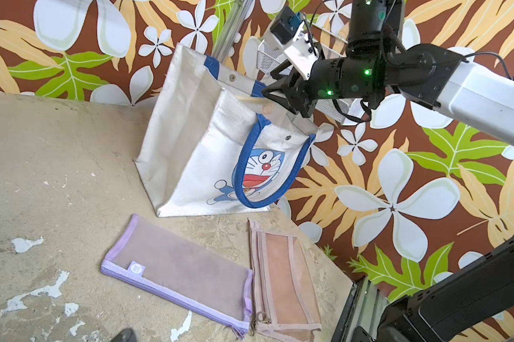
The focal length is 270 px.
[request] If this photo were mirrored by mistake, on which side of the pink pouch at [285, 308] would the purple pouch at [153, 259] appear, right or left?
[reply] right
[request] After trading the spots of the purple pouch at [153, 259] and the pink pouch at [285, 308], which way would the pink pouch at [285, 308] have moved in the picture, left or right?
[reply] left
